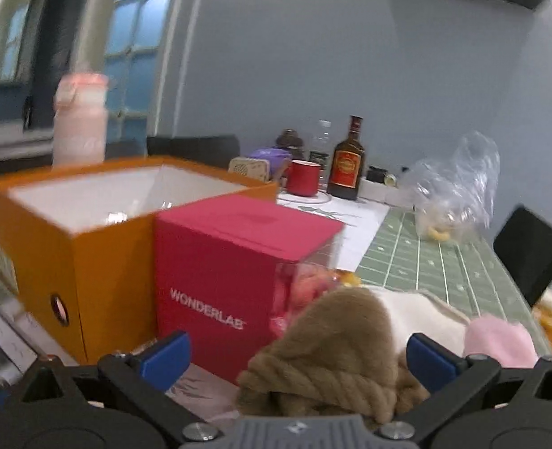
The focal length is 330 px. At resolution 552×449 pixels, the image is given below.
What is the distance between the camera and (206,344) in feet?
0.79

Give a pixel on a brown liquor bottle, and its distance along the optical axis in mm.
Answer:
(348, 164), 951 mm

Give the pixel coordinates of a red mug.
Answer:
[304, 177]

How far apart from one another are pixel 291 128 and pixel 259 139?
0.422 ft

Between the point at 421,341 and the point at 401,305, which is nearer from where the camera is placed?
the point at 421,341

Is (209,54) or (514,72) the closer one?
(514,72)

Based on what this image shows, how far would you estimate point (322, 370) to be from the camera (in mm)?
160

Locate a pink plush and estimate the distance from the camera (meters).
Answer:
[502, 338], 0.199 meters

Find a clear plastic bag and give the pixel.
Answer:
(457, 191)

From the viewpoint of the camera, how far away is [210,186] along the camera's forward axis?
0.47m

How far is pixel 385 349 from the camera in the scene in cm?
16.0

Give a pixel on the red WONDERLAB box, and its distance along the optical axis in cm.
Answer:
(216,276), 22.0 cm

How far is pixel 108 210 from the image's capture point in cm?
42.5

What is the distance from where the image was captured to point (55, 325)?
0.22 m

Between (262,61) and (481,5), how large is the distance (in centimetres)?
83.1

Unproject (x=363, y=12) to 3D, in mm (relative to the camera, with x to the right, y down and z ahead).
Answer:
(287, -751, 983)

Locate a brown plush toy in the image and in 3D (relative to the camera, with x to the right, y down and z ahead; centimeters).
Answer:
(336, 347), at (3.1, 6.3, 16.3)

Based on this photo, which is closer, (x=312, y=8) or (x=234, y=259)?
(x=234, y=259)

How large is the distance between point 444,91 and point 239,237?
1035 millimetres

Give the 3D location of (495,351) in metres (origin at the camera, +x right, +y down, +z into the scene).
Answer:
(0.156, 0.087, 0.189)

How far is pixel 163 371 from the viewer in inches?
4.35

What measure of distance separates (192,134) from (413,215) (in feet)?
3.00

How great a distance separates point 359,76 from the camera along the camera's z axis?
1.04 m
